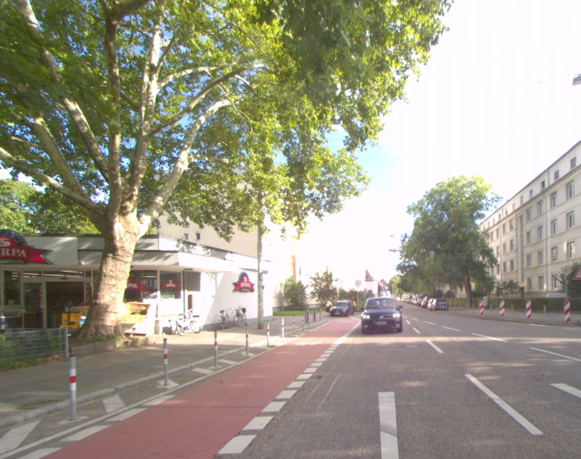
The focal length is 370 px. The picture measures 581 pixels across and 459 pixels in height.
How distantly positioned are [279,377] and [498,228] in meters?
59.5

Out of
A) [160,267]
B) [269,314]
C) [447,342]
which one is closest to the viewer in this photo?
[447,342]

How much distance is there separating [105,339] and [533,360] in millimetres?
12525

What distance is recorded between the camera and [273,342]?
15445mm

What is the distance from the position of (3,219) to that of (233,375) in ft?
167

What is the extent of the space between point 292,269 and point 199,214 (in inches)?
1154

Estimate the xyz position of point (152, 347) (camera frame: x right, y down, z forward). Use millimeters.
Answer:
(-4746, 4283, 13934)

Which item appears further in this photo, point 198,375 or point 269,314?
point 269,314

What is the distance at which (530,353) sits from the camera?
332 inches

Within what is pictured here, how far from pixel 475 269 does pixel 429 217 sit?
8554 mm

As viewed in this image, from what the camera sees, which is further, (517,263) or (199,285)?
(517,263)

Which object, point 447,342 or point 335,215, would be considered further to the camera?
point 335,215

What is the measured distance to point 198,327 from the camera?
17781 mm

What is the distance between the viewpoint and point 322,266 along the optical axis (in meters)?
62.5

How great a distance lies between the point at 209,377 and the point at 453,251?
1588 inches

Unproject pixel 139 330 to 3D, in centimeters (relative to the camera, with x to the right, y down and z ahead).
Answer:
(-585, 418, 1598)

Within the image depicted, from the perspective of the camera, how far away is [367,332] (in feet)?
51.1

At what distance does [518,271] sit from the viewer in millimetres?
46041

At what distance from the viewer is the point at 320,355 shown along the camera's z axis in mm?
10848

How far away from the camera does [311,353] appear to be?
11369 millimetres

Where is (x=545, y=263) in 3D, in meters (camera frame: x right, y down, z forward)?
(29.43, 3.45, 37.12)

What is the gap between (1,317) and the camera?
56.4ft

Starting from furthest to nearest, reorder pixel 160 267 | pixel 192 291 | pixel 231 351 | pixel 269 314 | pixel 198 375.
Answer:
pixel 269 314 > pixel 192 291 > pixel 160 267 > pixel 231 351 > pixel 198 375
